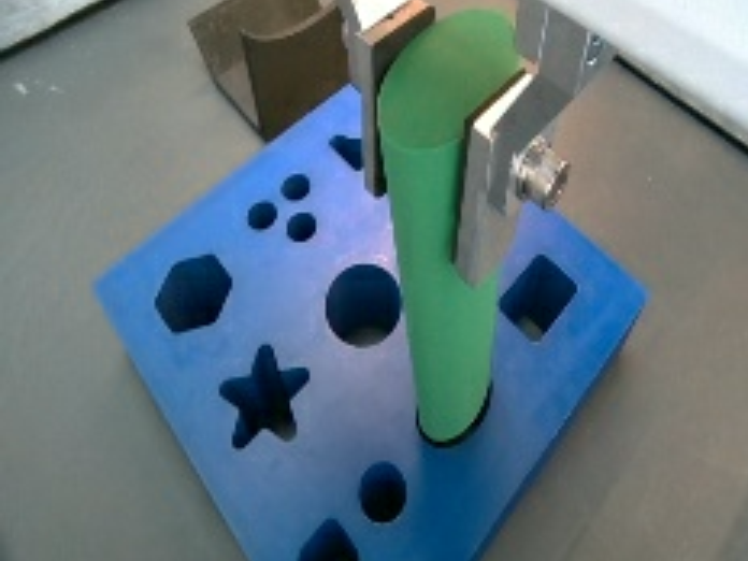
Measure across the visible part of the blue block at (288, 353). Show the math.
Physical size ~ 24.2 cm
Opposite edges: (136, 249), (511, 506)
Size in the image = sqrt((511 - 136)**2 + (506 - 249)**2) = 455 px
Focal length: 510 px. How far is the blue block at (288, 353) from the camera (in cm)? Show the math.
Depth = focal length * physical size / size in the image = 510 * 24.2 / 455 = 27.1 cm
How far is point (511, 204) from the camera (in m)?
0.118
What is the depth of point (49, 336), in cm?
33.5
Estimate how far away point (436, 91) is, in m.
0.127
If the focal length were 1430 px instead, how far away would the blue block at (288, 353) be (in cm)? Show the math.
Depth = focal length * physical size / size in the image = 1430 * 24.2 / 455 = 76.1 cm
